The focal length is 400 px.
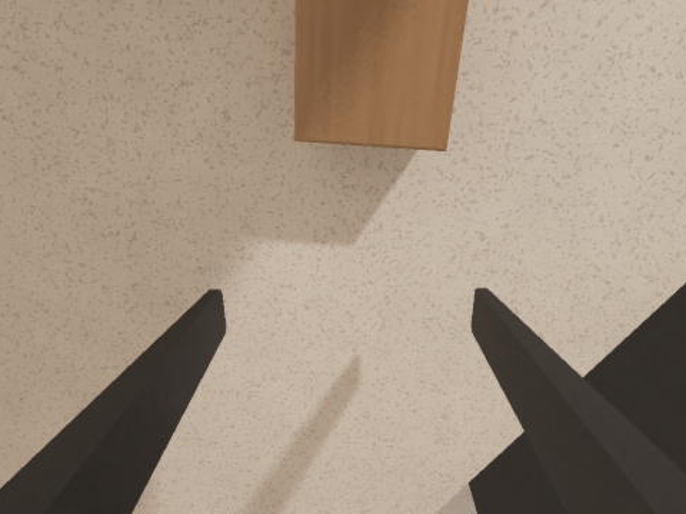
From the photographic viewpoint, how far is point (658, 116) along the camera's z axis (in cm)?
13.4

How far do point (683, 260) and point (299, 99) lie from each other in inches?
6.17

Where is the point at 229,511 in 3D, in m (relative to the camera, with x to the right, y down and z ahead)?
(-0.059, 0.134, 0.213)

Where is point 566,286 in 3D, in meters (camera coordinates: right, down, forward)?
(0.089, 0.012, 0.158)

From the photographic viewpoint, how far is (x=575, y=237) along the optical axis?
0.151m

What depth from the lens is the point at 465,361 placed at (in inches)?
6.82

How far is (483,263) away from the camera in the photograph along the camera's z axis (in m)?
0.156

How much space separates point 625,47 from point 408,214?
0.087 metres

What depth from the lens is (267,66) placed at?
0.438ft

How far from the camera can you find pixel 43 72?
13.7cm

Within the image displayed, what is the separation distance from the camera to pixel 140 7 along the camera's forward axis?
5.07 inches

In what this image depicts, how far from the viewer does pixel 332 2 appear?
9.4cm

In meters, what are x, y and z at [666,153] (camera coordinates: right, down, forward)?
(0.113, -0.036, 0.138)

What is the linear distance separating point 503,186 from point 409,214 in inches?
1.39

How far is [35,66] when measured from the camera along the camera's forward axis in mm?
137

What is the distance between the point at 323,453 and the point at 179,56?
17.8 cm
